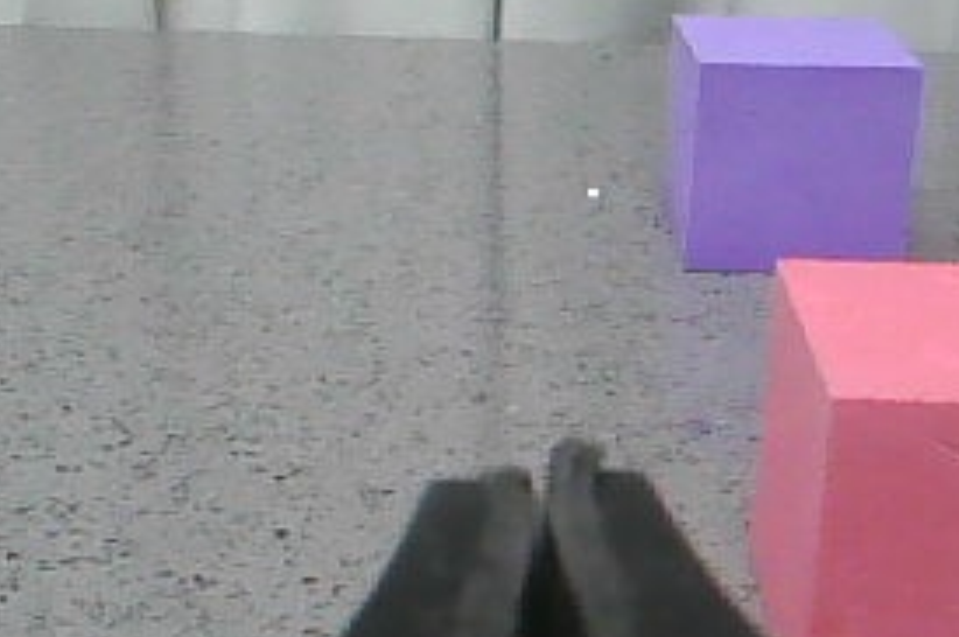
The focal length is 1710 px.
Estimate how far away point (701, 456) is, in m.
0.37
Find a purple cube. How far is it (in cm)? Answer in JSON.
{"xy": [792, 110], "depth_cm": 45.9}
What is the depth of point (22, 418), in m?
0.38
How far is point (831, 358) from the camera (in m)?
0.27
